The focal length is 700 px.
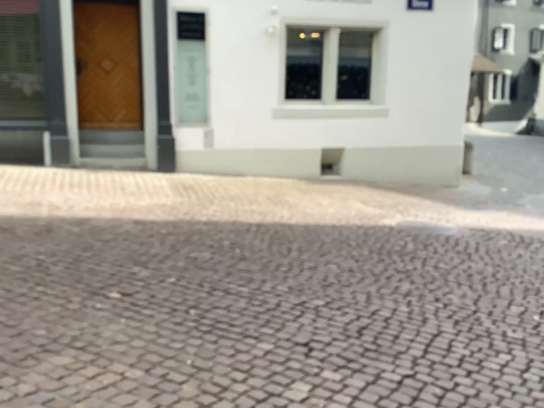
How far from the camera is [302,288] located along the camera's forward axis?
16.2 feet

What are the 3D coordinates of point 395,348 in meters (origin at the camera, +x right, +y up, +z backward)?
(0.71, -0.83, -3.94)

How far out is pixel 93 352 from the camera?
11.3ft

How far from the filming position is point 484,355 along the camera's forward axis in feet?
13.1

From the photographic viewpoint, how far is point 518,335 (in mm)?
4418

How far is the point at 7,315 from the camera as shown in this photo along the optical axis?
3863 mm

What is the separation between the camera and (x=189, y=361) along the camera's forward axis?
11.2ft

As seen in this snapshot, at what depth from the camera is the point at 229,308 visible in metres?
4.33

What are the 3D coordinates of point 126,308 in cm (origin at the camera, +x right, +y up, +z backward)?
(-87, -63, -416)

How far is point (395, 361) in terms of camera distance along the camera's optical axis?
12.2 feet

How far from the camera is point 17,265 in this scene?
4.95 metres
